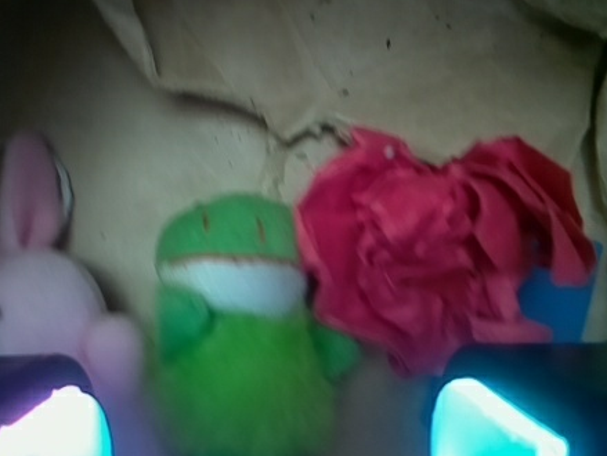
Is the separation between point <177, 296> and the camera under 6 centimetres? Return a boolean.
false
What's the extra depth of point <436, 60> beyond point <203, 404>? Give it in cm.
5 centimetres
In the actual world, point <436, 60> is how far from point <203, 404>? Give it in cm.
11 centimetres
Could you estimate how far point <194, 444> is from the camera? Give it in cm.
9 centimetres
